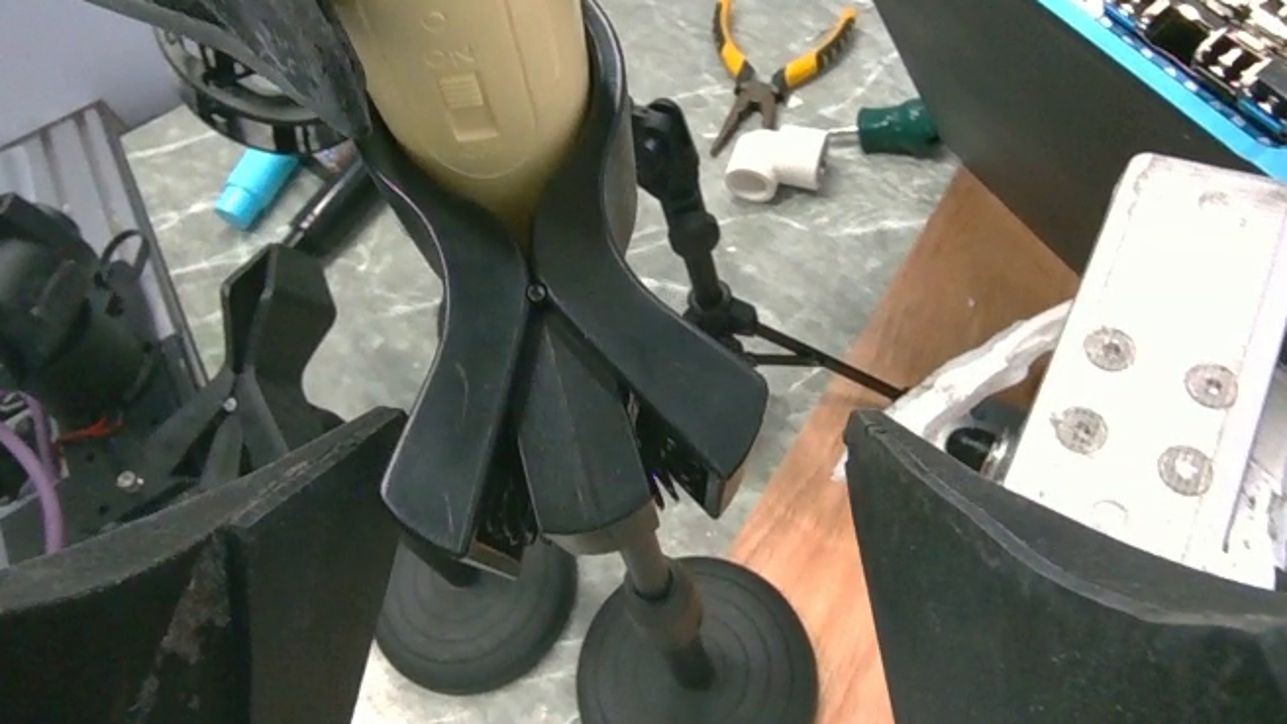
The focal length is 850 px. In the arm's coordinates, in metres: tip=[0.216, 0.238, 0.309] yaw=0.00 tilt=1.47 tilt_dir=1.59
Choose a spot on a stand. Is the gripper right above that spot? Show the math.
Stand: pixel (685, 668)
Spot straight below the gripper: (624, 428)
Offset right in the picture ≈ -0.016 m (as if seen from straight overhead; perspective puts the point's pixel right of the landing spot)
Offset up in the picture ≈ 0.015 m (as if seen from straight overhead; perspective puts the point's pixel below the landing spot)
Picture right, in the arm's axes = (cos(yaw), sin(yaw)) = (cos(0.00), sin(0.00)) = (1.000, 0.000)
Picture up, in the arm's axes = (-sin(yaw), cos(yaw)) = (0.000, 1.000)
Move = offset right · picture right + offset up · picture up = -0.016 · (1.000, 0.000) + 0.015 · (0.000, 1.000) = (-0.016, 0.015) m
Goal = tip + move = (0.216, 0.238) + (-0.016, 0.015) = (0.200, 0.253) m
Distance to move = √((-0.016)² + 0.015²) = 0.022 m
Lined up (within 0.02 m)? 0.022 ≥ 0.02, so no
